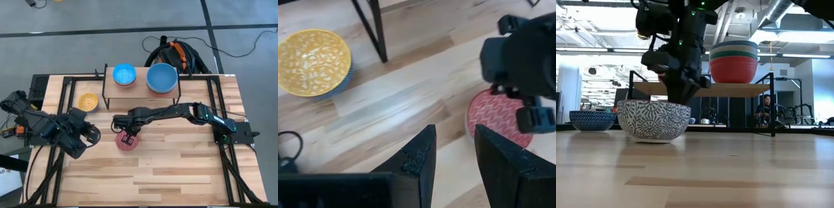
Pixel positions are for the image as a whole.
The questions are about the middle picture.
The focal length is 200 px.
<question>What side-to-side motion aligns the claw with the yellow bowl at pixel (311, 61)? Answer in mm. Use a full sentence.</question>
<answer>To be in line with the yellow bowl at pixel (311, 61), the fingertips should slide 245 mm to the left.</answer>
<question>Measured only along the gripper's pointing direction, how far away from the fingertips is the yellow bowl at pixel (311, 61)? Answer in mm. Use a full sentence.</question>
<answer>The axial distance from the jaws to the yellow bowl at pixel (311, 61) is 271 mm.</answer>
